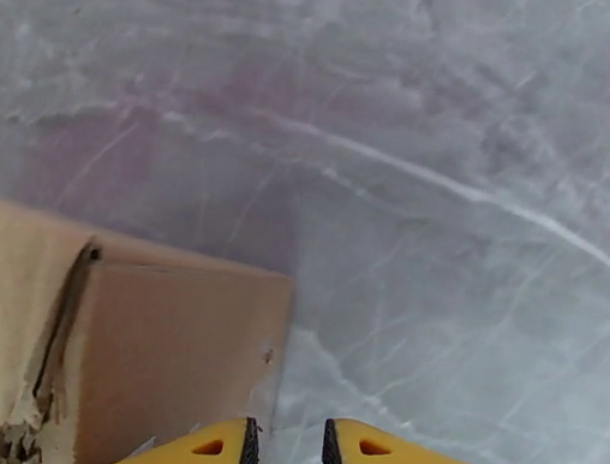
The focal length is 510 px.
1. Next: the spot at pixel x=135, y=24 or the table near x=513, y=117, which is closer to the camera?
The table near x=513, y=117.
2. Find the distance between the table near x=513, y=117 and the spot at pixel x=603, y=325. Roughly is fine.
11 cm.
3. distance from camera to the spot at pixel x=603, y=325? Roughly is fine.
21 cm.
